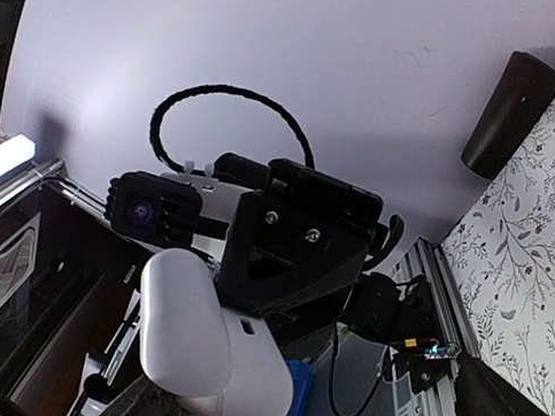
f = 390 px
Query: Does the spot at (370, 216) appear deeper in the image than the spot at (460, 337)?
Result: No.
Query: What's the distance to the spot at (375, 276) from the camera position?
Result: 52 centimeters.
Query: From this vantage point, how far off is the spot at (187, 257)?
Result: 12 centimeters.
